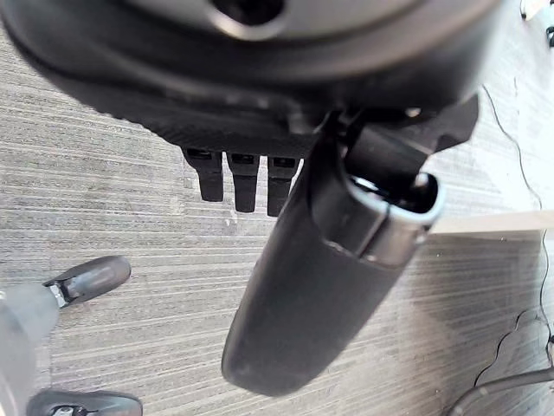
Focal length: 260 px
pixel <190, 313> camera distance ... 64.4 centimeters
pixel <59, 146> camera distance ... 55.3 centimeters
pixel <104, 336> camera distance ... 56.9 centimeters
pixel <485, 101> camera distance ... 139.2 centimeters
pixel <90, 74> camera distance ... 4.9 centimeters
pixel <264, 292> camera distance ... 7.5 centimeters
